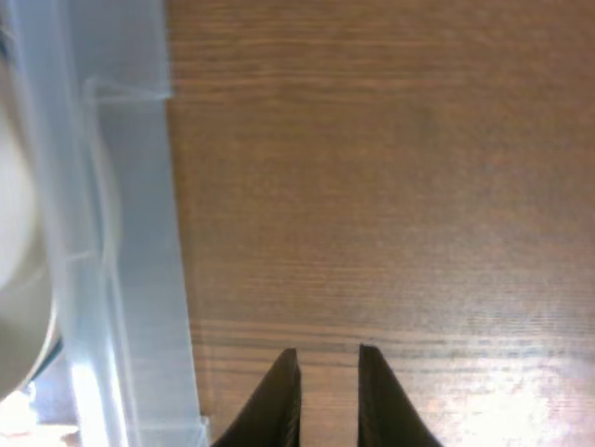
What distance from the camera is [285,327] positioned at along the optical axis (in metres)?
0.256

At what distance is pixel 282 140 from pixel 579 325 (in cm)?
21.9

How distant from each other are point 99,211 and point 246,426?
215 mm

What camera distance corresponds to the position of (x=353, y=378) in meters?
0.259

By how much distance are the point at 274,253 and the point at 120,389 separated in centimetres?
13.7

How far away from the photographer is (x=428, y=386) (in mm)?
256

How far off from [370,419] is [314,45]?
0.697ft

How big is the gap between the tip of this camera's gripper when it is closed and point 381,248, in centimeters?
15.8

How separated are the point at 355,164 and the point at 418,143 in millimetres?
39

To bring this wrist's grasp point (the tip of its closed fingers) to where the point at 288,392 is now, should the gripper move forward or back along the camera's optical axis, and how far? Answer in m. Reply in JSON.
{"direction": "back", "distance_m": 0.024}

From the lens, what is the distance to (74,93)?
0.232 m

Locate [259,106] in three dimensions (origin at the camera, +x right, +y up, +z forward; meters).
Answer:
(-0.022, 0.068, 0.236)

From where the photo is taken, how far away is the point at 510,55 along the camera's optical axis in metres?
0.222

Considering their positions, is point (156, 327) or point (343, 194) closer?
point (343, 194)

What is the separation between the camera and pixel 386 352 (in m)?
0.255

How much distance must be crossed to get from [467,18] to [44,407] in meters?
0.360

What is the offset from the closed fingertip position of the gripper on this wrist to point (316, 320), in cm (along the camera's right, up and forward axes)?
(0.7, -2.7, 15.9)

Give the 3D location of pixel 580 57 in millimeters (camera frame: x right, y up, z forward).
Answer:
(162, 95, 219)

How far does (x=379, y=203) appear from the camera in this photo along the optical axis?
240mm

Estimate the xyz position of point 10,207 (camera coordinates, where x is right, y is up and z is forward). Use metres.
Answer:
(-0.157, 0.008, 0.227)

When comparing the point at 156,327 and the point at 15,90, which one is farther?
the point at 156,327

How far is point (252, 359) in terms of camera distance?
261mm

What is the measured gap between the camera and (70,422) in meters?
0.275

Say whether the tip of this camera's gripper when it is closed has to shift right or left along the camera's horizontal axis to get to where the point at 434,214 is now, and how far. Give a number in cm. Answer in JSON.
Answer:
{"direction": "right", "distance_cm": 7.8}

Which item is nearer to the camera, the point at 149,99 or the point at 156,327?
the point at 149,99
